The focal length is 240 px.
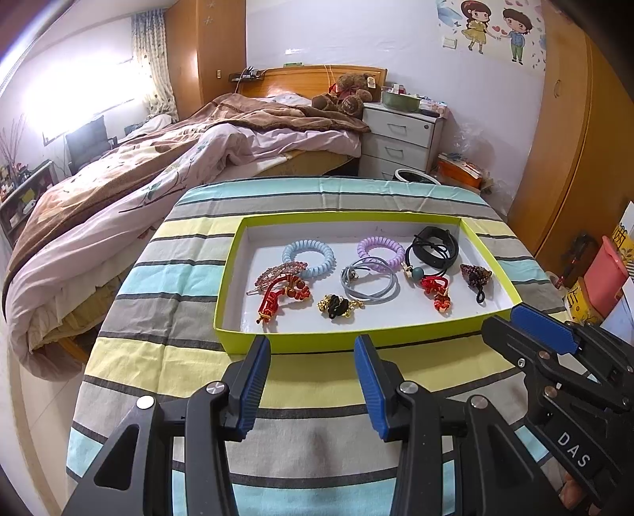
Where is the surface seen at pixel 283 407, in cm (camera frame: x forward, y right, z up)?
(15.3, -2.2, -9.1)

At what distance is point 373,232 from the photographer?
28.3 cm

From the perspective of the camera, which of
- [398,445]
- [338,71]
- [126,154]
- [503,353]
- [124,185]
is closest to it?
[503,353]

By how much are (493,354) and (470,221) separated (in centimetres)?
24.1

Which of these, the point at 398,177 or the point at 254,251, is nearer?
the point at 254,251

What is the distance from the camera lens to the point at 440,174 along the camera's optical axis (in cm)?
117.4

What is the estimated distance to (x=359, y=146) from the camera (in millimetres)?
1154

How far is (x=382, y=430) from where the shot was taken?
0.07 metres

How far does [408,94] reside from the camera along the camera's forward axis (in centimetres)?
119.6

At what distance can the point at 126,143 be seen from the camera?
1224 millimetres

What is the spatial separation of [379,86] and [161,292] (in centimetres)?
166.2

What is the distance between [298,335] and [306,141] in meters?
0.96

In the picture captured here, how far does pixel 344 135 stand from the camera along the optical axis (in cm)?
102.6

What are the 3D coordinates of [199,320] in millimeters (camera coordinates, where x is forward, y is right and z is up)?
(199, -103, -38)

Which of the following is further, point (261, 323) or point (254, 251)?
point (254, 251)

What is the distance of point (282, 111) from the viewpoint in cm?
108.2

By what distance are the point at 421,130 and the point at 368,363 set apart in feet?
4.15
